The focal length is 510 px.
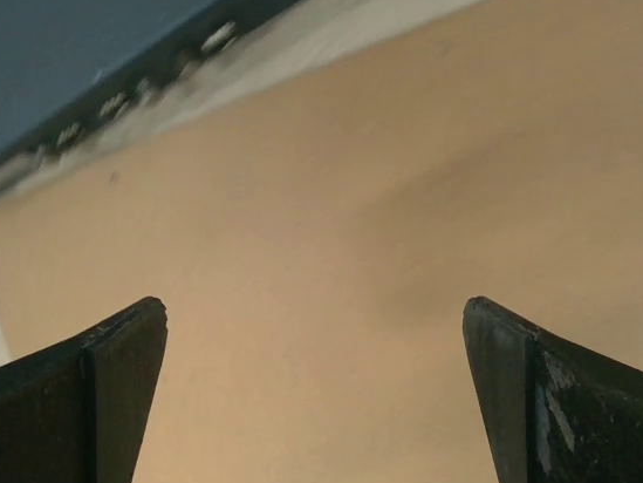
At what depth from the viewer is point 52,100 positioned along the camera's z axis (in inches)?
8.79

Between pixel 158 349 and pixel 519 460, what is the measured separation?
0.316 ft

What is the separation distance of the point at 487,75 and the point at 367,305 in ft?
0.368

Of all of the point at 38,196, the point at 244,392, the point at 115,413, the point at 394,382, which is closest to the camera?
the point at 115,413

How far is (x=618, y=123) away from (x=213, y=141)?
17.7 centimetres

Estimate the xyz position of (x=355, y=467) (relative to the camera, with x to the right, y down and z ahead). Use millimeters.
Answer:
(17, 111, 246)

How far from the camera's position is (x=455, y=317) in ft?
0.742

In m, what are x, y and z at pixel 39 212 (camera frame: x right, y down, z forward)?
(-0.158, -0.016, 0.283)

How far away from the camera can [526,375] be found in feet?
0.345

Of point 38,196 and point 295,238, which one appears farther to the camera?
point 38,196

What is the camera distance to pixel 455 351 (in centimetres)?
22.8

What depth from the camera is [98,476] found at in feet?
0.335

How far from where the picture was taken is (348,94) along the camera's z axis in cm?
22.9

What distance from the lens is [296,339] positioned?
0.247 meters

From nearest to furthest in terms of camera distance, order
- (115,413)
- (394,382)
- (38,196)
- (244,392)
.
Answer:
1. (115,413)
2. (394,382)
3. (244,392)
4. (38,196)

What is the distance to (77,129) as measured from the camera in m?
0.250

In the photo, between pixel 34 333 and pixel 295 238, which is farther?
pixel 34 333

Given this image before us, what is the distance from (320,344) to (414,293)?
52 mm

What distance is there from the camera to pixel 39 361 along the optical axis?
94 mm

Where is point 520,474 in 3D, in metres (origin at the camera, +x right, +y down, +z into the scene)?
(0.043, 0.050, 0.108)

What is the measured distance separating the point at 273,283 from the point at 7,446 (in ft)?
0.579

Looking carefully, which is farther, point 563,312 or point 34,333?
point 34,333

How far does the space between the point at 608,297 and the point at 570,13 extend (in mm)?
115
